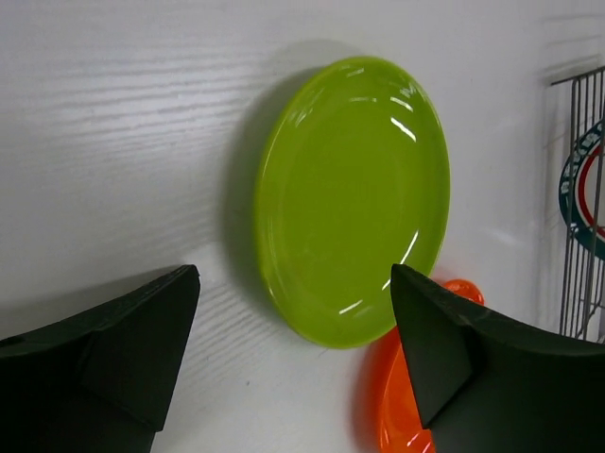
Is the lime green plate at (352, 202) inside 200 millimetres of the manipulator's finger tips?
yes

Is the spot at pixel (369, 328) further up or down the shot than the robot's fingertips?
down

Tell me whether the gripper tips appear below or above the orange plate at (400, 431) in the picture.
above

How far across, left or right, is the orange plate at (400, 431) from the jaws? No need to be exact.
right: 74 millimetres

